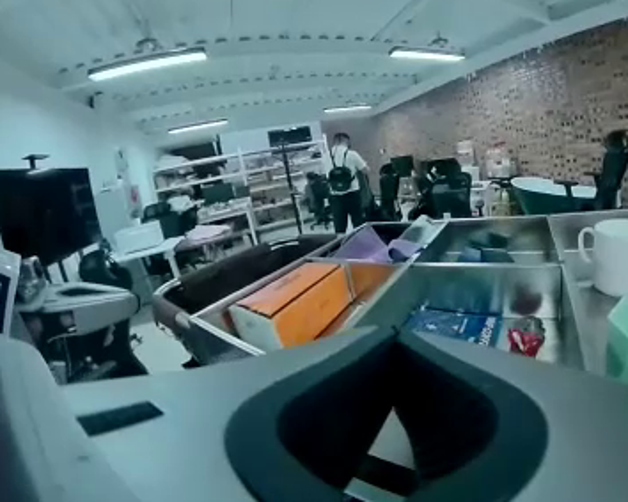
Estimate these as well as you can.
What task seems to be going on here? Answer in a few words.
Sorting or picking items from compartments

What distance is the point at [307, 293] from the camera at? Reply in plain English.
Its depth is about 404 mm.

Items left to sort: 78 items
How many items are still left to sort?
There are 78 items left to sort.

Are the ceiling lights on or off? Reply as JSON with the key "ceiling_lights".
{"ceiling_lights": "on"}

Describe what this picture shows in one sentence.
A gripper's dark fingertips are in front of a divided metal tray holding an orange box and some packets, in a large office or workshop with shelves, desks, chairs and a person wearing a backpack.

